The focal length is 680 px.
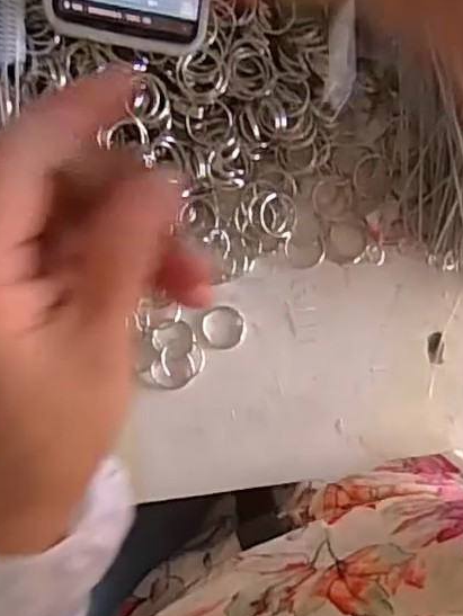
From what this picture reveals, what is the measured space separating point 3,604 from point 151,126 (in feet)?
0.83

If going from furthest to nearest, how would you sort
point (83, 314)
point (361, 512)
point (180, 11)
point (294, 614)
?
point (180, 11)
point (361, 512)
point (294, 614)
point (83, 314)

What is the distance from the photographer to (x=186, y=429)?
14.94 inches

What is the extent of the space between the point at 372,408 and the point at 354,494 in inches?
2.41

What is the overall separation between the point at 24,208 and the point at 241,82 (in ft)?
0.72

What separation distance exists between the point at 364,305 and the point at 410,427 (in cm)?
7.6

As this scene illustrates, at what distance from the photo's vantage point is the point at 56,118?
18.4 cm

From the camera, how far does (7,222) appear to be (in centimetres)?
18.3

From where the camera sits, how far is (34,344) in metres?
0.19

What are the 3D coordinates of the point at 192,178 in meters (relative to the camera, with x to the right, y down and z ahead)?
(-0.022, -0.072, 0.385)

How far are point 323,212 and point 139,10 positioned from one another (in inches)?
5.68

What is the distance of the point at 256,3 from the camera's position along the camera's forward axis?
0.38 metres

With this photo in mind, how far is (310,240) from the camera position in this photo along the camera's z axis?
15.68 inches

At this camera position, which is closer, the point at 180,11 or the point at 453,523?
the point at 453,523

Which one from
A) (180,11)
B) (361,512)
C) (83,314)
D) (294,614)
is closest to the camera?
(83,314)

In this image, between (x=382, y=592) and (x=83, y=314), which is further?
(x=382, y=592)

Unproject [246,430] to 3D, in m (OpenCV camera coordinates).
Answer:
(0.008, 0.070, 0.382)

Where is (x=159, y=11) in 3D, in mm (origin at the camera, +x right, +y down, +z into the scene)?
(-36, -148, 351)

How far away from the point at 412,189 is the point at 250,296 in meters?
0.11

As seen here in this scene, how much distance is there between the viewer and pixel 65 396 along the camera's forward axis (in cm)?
19.1

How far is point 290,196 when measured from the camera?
391mm

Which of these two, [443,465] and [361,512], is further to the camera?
[443,465]

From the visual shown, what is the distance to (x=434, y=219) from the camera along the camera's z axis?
0.38 meters
